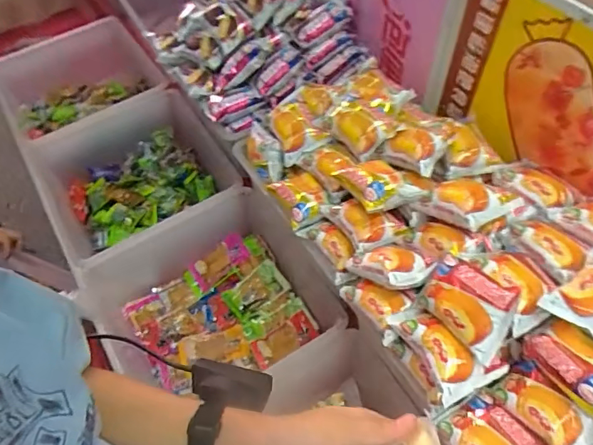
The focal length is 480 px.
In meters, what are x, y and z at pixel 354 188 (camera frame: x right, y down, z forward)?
(0.069, -0.041, 0.579)

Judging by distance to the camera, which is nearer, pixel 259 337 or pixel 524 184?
pixel 524 184

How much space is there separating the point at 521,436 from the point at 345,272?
247mm

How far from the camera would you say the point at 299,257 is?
795 millimetres

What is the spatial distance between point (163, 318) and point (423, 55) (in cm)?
57.6

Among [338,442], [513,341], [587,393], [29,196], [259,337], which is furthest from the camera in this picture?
[29,196]

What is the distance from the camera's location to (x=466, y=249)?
1.754ft

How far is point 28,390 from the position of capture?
1.026ft

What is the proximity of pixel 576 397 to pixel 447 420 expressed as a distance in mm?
122

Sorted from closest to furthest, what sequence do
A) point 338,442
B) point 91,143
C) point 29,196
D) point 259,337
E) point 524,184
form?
1. point 338,442
2. point 524,184
3. point 259,337
4. point 91,143
5. point 29,196

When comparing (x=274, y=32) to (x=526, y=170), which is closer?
(x=526, y=170)

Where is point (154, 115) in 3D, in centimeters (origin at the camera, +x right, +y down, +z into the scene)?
(-26.8, -20.2, 91.6)

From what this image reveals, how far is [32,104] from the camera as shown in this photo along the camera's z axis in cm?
96.1

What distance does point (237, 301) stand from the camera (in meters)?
0.779

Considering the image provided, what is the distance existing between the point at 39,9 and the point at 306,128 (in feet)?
2.684

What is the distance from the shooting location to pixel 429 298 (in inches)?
19.67

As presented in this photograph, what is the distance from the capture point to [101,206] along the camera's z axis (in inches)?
33.19

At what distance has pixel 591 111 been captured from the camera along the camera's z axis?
21.08 inches

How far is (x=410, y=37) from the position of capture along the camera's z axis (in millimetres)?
720

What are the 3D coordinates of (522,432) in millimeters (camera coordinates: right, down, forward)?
(215, 199, 461)

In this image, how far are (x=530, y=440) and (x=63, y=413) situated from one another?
0.406 metres

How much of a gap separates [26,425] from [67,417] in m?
0.033
